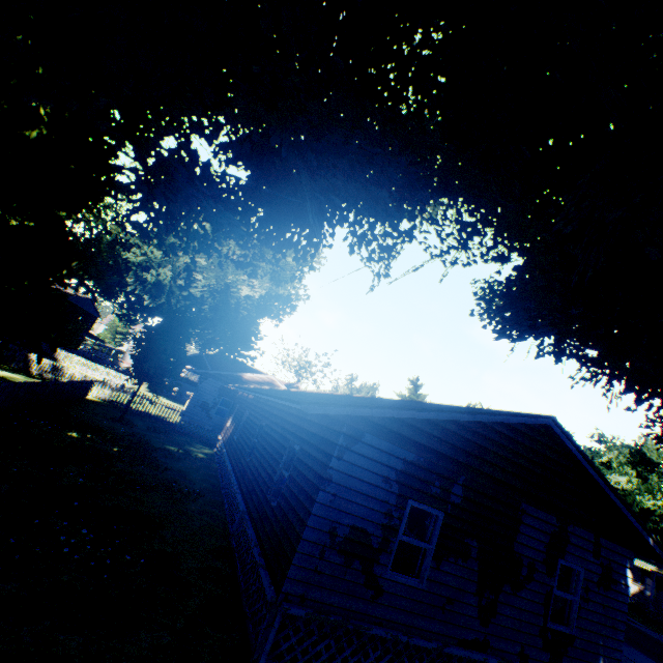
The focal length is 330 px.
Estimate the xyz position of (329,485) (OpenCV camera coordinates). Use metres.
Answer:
(-0.03, 3.14, 6.77)

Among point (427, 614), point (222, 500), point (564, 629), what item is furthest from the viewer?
point (222, 500)

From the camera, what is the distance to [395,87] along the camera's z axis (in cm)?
805

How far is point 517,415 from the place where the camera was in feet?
26.4

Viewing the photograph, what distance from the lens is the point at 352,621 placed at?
6531 millimetres

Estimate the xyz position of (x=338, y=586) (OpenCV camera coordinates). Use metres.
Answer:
(0.13, 5.06, 6.56)

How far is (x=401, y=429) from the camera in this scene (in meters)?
7.54

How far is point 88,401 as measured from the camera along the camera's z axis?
21953mm

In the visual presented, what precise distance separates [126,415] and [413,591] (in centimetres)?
2205

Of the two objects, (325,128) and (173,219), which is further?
(173,219)

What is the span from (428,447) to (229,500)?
925 centimetres

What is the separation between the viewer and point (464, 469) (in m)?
8.02

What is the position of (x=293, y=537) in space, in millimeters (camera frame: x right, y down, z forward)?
(-769, 4180, 6738)

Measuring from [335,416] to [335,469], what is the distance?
1.06m

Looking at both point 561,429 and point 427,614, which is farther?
point 561,429

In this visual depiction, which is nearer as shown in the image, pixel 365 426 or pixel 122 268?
pixel 365 426

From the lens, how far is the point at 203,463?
61.2 ft

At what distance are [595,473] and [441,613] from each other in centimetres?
547

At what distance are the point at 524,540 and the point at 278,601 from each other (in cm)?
632

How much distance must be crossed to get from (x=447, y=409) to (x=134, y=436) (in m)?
17.5

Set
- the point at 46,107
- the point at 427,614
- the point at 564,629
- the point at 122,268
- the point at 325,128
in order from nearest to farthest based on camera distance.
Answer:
1. the point at 325,128
2. the point at 46,107
3. the point at 427,614
4. the point at 564,629
5. the point at 122,268

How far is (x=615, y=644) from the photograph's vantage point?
29.8 feet

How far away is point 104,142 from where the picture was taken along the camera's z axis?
42.9ft
